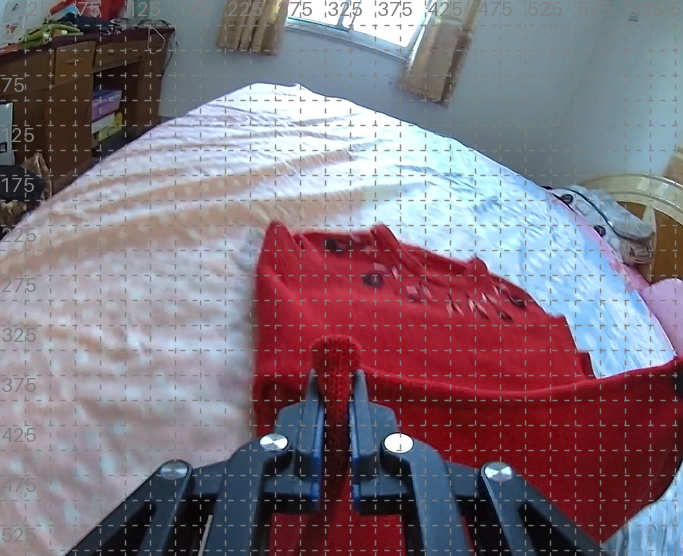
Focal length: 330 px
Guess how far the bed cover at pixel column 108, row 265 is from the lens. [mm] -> 210 mm
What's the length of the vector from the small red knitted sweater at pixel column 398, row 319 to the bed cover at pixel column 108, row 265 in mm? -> 246 mm
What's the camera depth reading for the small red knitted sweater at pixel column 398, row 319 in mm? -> 270 mm
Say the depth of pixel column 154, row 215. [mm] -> 255 mm
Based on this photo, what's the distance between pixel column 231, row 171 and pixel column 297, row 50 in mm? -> 1830 mm
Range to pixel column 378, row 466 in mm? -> 68 mm
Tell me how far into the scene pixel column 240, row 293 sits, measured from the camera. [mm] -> 242 mm
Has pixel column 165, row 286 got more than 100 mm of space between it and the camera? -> yes
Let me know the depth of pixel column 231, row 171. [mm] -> 366 mm
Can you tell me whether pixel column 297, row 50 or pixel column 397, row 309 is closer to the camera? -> pixel column 397, row 309
